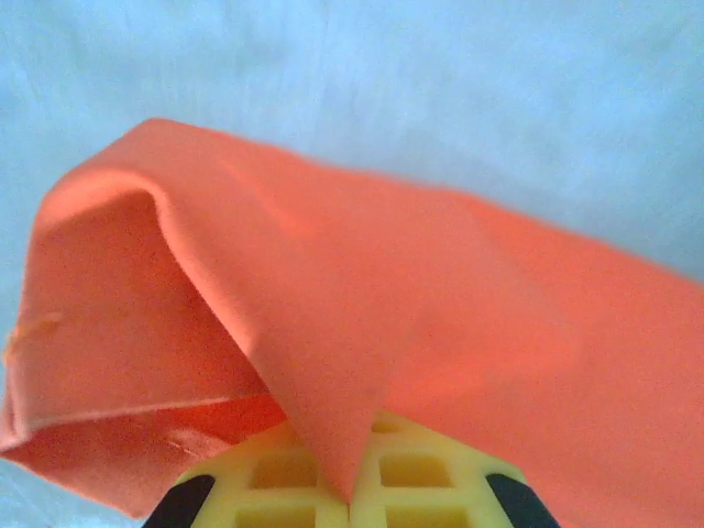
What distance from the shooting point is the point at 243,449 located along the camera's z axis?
70 mm

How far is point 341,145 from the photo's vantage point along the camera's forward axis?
0.539ft

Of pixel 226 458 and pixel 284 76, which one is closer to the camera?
pixel 226 458

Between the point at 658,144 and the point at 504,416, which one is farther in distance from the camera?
the point at 658,144

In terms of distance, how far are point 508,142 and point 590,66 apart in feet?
0.223

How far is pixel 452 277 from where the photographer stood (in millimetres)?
188

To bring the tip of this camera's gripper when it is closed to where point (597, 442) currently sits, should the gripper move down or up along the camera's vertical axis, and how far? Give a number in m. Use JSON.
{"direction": "down", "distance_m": 0.056}

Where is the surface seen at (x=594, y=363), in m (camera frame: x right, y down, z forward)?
(0.133, 0.052, 0.228)

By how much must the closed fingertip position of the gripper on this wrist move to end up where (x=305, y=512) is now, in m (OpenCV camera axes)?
(-0.006, -0.002, -0.036)

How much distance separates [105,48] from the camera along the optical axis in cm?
12.9

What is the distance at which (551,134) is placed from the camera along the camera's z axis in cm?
21.0

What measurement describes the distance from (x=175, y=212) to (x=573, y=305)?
20.2cm

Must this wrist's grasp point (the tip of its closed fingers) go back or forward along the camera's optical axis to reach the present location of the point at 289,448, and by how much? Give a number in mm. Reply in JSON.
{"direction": "back", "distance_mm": 22}

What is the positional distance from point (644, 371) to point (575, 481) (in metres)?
0.077

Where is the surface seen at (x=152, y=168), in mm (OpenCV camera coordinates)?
(-54, -27, 120)

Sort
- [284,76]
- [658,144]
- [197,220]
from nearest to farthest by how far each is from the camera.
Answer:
1. [197,220]
2. [284,76]
3. [658,144]

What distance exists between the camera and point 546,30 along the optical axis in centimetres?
20.2

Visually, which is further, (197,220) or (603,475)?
(603,475)

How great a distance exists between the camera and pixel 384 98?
0.170 meters

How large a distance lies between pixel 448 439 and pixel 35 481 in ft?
0.439

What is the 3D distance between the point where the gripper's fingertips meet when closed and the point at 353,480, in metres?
0.032

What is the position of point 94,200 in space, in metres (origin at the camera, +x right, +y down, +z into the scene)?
(-0.071, -0.018, 0.122)

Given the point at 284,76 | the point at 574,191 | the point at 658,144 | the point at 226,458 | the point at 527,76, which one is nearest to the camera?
the point at 226,458

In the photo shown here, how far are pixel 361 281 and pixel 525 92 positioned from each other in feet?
0.401

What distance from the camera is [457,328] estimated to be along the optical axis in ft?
0.618

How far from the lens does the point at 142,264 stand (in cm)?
12.2

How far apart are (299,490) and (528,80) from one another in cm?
20.5
